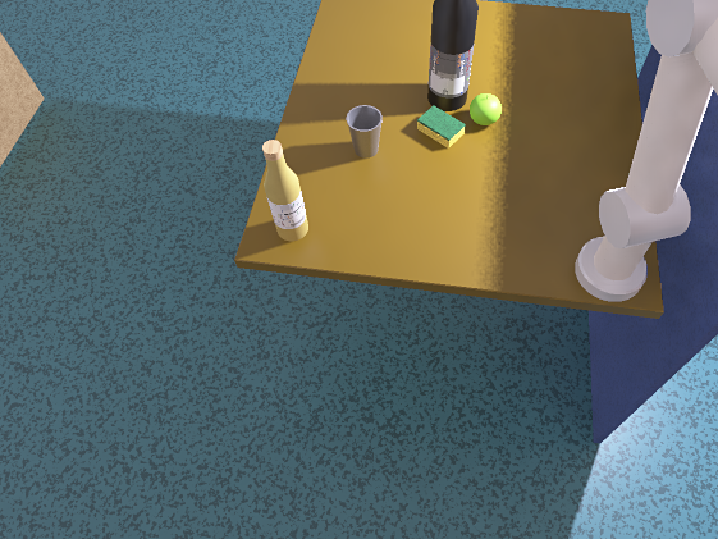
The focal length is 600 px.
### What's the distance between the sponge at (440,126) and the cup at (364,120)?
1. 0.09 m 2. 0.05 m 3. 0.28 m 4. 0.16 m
4. 0.16 m

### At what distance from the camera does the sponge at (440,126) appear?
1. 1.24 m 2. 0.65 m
1. 1.24 m

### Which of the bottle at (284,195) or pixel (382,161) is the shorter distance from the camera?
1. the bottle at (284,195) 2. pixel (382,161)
1. the bottle at (284,195)

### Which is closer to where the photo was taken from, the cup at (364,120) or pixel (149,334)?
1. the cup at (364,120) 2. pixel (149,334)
1. the cup at (364,120)

